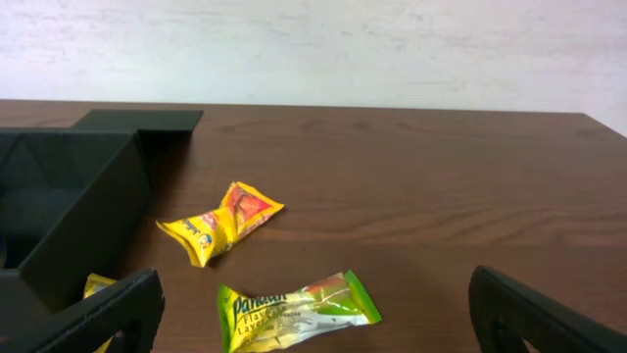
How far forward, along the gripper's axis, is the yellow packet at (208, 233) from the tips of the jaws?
6.6 in.

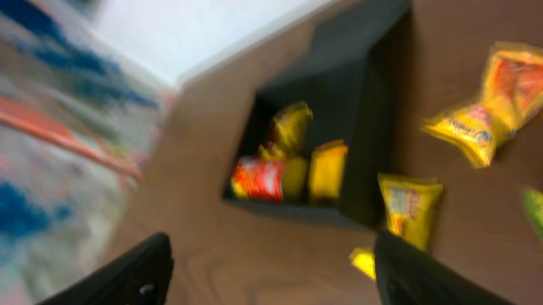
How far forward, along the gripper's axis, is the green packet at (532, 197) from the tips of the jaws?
3.4 in.

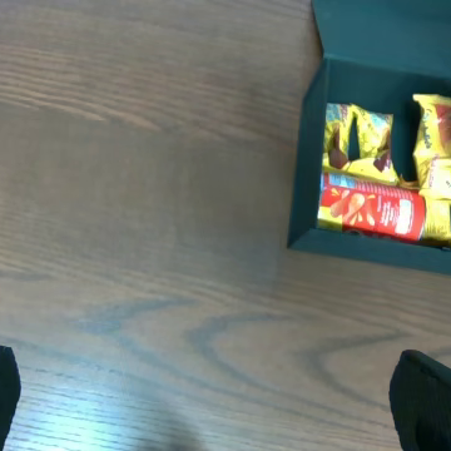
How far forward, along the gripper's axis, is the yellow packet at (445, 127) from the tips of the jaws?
12.7 in.

